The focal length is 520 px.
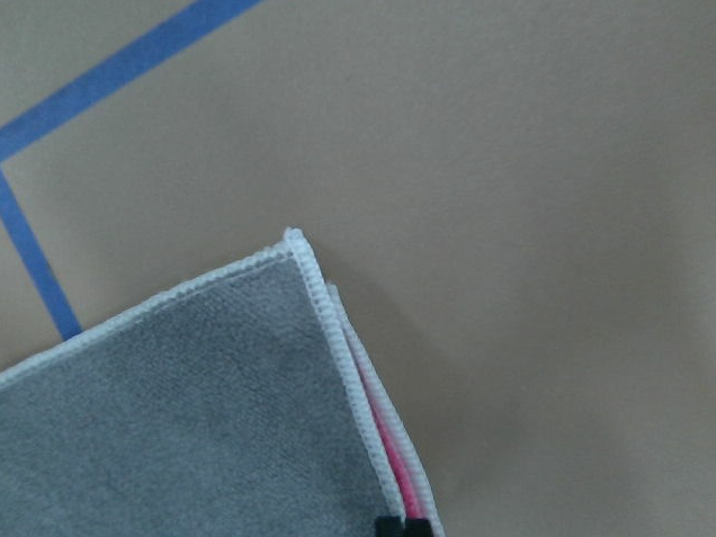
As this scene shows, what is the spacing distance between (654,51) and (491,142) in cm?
4.7

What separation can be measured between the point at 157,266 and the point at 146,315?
0.018 meters

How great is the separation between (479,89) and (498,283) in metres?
0.056

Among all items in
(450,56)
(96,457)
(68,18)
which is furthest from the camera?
(96,457)

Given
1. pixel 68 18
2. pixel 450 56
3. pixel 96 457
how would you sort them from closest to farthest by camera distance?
pixel 450 56 → pixel 68 18 → pixel 96 457

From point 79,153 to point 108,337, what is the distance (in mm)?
64

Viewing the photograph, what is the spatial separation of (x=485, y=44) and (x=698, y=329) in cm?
10.1

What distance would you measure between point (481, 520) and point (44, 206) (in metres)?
0.185

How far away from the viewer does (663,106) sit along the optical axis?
138 mm

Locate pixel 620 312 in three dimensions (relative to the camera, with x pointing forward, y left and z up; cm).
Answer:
(15.1, -7.6, -1.3)

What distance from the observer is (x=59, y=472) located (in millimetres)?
200

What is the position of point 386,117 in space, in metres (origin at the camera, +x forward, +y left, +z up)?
(0.153, -0.008, 0.045)

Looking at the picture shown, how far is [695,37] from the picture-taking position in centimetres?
13.3

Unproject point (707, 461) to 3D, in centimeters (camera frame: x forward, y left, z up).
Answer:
(15.5, -10.4, -5.8)

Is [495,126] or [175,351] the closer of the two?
[495,126]

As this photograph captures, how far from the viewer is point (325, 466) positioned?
0.175m

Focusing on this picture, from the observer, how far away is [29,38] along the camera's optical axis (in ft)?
0.558

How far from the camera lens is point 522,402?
162 mm

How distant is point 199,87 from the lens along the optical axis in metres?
0.162

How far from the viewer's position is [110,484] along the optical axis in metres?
0.196

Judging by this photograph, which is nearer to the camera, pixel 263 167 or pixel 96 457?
pixel 263 167

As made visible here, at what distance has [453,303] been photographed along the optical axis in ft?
0.526

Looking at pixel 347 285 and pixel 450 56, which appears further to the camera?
pixel 347 285
